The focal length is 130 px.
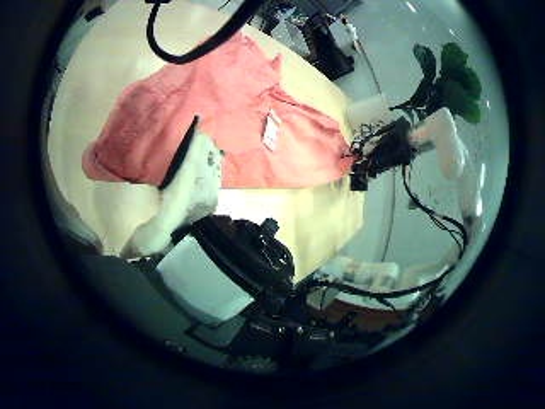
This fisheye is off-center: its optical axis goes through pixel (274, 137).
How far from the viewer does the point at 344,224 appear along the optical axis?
432mm

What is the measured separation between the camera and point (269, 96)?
272 mm

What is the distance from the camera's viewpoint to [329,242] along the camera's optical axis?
35.2 cm

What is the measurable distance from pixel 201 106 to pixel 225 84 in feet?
0.193

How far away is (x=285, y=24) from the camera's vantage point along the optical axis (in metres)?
1.024

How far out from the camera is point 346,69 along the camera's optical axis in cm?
115.8

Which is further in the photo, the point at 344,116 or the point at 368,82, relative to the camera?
the point at 368,82

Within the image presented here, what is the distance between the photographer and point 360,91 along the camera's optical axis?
3.671ft

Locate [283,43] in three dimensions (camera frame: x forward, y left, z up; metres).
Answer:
(1.085, -0.088, 0.929)

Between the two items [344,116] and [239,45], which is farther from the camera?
[344,116]

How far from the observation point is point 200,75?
0.569 feet

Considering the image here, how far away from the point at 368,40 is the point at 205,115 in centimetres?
176.1

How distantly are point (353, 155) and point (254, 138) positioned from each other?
344mm

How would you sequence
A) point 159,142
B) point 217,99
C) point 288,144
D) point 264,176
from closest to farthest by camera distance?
point 159,142, point 217,99, point 264,176, point 288,144

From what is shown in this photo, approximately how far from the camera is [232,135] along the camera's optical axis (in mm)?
195

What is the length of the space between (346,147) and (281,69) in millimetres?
334

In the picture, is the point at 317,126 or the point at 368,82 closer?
the point at 317,126

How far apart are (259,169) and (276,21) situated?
5.882ft

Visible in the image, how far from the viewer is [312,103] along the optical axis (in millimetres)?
406

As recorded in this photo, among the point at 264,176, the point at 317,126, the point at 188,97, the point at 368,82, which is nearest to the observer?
the point at 188,97

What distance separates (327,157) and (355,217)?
1.430ft

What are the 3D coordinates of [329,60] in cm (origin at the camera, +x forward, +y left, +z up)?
(108.8, -54.1, 76.3)

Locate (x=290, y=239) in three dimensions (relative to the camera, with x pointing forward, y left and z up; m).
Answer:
(0.259, -0.038, -0.245)
